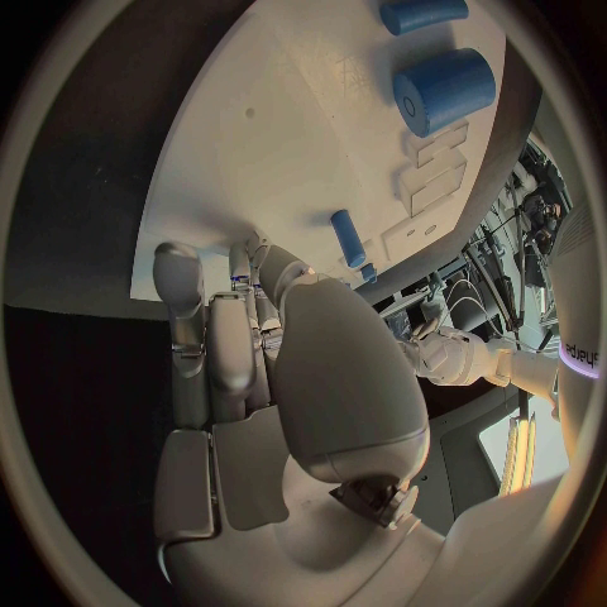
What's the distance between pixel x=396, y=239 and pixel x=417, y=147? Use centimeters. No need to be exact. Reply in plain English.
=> My estimate is 14 centimeters.
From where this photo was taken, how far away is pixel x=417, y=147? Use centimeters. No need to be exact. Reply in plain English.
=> 9 centimeters from the camera.
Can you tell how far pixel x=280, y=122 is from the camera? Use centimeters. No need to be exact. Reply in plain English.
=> It's roughly 7 centimeters from the lens.
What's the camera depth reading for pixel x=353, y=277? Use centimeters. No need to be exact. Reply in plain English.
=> I'd say 30 centimeters.
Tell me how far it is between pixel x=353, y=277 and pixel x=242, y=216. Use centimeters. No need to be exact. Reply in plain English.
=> Best guess: 23 centimeters.
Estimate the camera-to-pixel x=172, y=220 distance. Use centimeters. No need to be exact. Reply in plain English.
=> Its depth is about 9 centimeters.
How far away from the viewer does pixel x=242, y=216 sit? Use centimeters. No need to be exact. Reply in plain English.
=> 11 centimeters or so.
